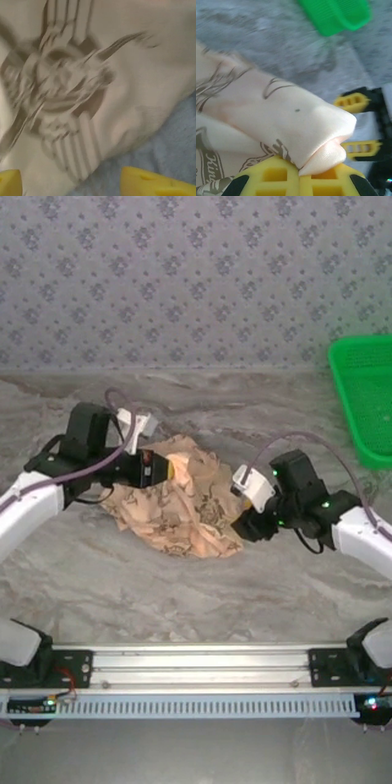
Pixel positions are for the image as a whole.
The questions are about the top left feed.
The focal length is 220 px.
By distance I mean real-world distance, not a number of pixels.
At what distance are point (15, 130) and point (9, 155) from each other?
17 mm

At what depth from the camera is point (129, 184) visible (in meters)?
0.083

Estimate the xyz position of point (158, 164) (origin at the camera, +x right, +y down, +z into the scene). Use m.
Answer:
(0.054, 0.060, 0.204)

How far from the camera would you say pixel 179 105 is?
0.222 m

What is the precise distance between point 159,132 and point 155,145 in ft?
0.046

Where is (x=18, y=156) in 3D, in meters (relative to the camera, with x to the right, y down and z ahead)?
(-0.052, 0.038, 0.136)

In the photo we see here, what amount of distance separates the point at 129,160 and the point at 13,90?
12.4 cm

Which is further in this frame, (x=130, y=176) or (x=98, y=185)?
(x=98, y=185)

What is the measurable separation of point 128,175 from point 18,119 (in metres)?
0.083

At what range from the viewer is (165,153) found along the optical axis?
207 mm

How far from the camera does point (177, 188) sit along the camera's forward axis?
75 mm

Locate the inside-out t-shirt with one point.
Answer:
(73, 74)

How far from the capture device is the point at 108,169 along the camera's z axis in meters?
0.198

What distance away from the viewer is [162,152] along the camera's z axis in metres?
0.207

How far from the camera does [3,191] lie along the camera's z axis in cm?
6.9

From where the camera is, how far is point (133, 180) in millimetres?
79
